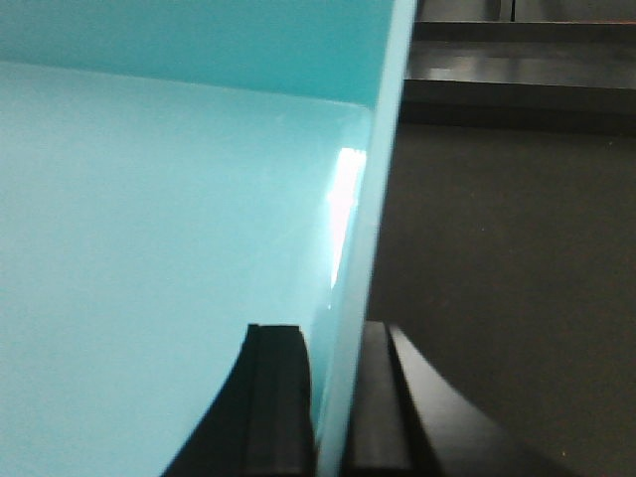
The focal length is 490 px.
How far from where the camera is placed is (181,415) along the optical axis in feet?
0.54

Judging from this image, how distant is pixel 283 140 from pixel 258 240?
47 millimetres

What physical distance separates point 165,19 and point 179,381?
135 mm

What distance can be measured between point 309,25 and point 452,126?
66.2cm

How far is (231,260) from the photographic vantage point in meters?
0.19

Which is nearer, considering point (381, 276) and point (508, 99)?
point (381, 276)

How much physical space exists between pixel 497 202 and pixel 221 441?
0.66m

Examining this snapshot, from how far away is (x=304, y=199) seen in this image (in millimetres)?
197

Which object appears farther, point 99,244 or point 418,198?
point 418,198

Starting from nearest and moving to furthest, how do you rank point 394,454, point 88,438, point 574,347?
point 394,454 < point 88,438 < point 574,347

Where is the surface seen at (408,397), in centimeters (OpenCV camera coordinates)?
(1.6, 2.9, 8.2)

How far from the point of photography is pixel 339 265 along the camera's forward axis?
18.1 centimetres

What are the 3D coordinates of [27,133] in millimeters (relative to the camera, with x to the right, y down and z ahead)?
(-126, -39, 215)

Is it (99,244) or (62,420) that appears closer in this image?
(62,420)

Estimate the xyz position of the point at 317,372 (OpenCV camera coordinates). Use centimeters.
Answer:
(0.0, 4.4, 14.5)

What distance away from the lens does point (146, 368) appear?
0.17 metres

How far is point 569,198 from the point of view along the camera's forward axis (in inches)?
25.98

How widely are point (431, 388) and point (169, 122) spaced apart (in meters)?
0.17

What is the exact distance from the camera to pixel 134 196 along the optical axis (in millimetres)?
202

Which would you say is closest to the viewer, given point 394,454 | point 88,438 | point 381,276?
point 394,454

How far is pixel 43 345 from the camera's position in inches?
7.05

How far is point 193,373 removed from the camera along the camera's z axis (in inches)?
6.66

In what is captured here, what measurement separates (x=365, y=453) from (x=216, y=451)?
2.3 centimetres
